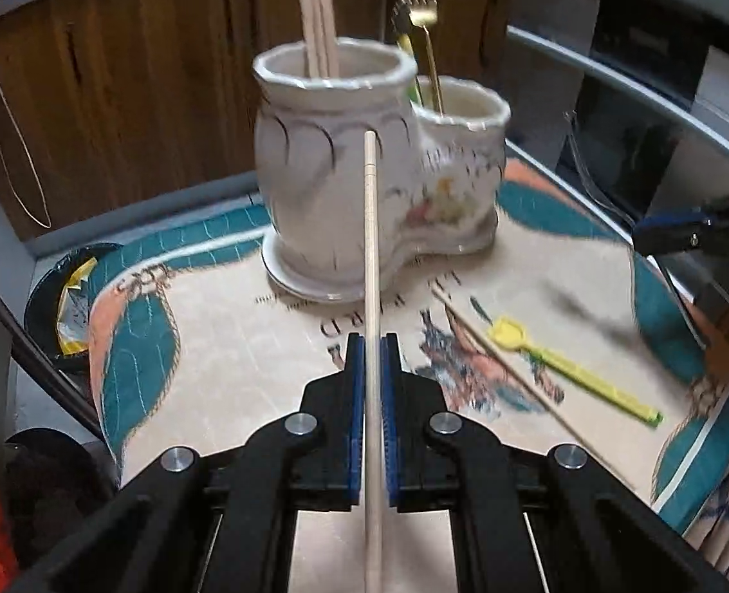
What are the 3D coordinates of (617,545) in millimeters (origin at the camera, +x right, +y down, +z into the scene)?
(46, 48, 52)

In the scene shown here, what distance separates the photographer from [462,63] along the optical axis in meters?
0.736

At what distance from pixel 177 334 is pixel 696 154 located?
628mm

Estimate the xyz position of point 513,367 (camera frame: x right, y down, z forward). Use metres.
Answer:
(0.094, 0.047, 0.239)

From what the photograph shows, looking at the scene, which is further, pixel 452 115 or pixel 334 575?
pixel 452 115

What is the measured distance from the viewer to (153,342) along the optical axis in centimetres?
23.5

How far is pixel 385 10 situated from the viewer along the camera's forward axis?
2.960 ft

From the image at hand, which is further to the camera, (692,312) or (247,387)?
(692,312)

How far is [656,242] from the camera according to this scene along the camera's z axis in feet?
0.604

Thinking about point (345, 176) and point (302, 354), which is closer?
point (345, 176)

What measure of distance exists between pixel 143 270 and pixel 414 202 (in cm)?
20.4

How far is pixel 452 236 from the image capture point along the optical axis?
11.01 inches

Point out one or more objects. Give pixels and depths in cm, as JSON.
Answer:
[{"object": "yellow fork", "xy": [567, 367], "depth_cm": 23.3}, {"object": "bench", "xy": [220, 337], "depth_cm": 24.2}, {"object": "ceramic holder", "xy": [328, 177], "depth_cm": 18.7}, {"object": "wooden chopstick", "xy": [370, 229], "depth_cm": 15.3}]

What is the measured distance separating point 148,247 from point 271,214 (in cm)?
12.9

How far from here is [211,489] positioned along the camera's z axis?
0.230ft

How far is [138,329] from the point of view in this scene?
23.9cm

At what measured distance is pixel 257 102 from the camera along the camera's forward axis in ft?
3.184

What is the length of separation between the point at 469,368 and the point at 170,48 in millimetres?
986
